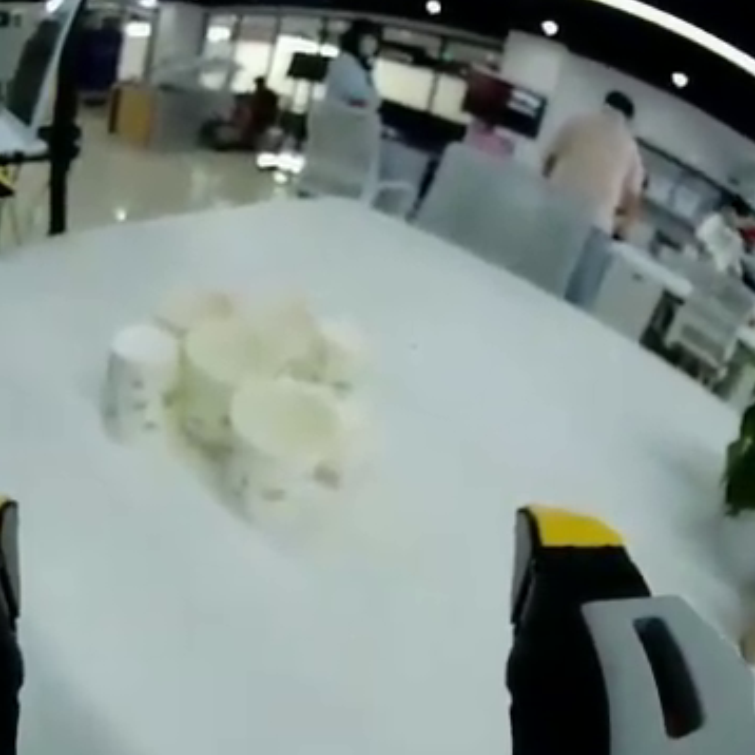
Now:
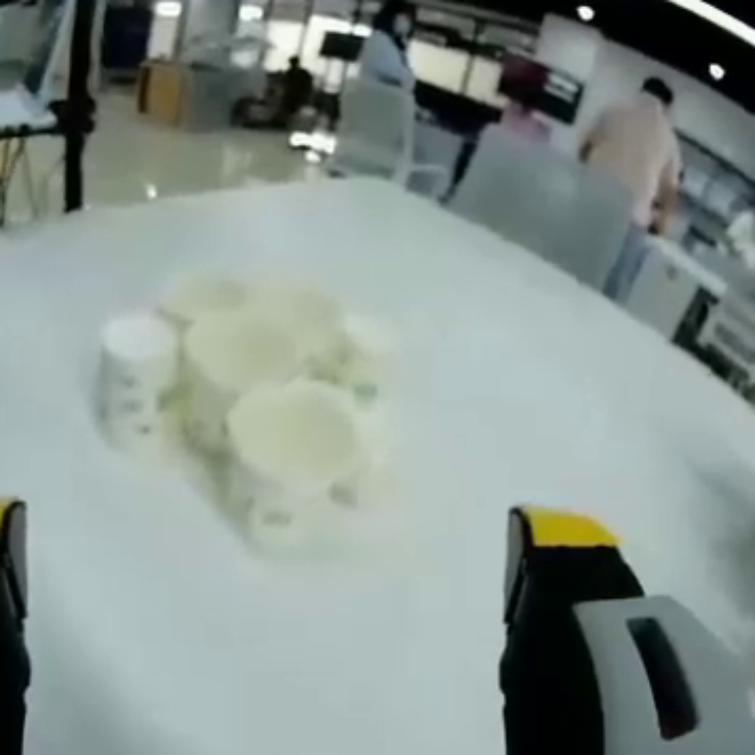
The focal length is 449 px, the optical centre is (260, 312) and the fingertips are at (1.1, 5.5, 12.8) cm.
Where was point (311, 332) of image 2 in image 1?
[294, 338]
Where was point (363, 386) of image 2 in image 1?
[343, 383]
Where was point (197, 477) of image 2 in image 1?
[198, 467]
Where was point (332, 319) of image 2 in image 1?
[312, 326]
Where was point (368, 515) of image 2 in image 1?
[353, 500]
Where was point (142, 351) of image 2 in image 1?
[150, 354]
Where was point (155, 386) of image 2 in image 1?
[159, 387]
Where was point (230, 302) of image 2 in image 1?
[221, 313]
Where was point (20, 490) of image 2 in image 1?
[13, 490]
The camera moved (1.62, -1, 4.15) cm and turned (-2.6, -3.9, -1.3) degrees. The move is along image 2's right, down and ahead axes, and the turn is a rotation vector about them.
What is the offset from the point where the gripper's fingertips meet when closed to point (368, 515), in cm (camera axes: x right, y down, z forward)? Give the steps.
Match in image 1: (353, 500)
Lens distortion: too large to triangulate
Estimated depth ~ 28.8 cm
Right of the camera ~ 7.6 cm
Down from the camera ~ 14.4 cm
From the fingertips = (right, down, depth) - fingertips = (7.6, 14.4, 28.8) - (1.1, 5.5, 12.8) = (6.5, 8.9, 16.0) cm
Between the fingers? no
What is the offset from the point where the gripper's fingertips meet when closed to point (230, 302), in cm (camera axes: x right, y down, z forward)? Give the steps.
Match in image 1: (221, 313)
Lens distortion: small
Corrected for the turn = (221, 313) rotated by (2.6, 3.9, 1.3) degrees = (252, 292)
Shift in x = 252 - 230 = 22 px
Pixels from centre = 252 - 260 = -8 px
Depth = (focal length * move right - pixels from centre * move ahead) / shift = (449 * 1.62 - (-8) * 4.15) / 22 = (727.38 - (-33.2)) / 22 = 760.58 / 22 = 34.6 cm
Right of the camera = (x - centre x) * depth / focal length = (230 - 260) * 34.6 / 449 = -2.3 cm
Down from the camera = (y - centre y) * depth / focal length = (302 - 312) * 34.6 / 449 = -0.8 cm
From the fingertips = (right, down, depth) - fingertips = (-2.3, -0.8, 34.6) - (1.1, 5.5, 12.8) = (-3.4, -6.3, 21.8) cm
Between the fingers? no
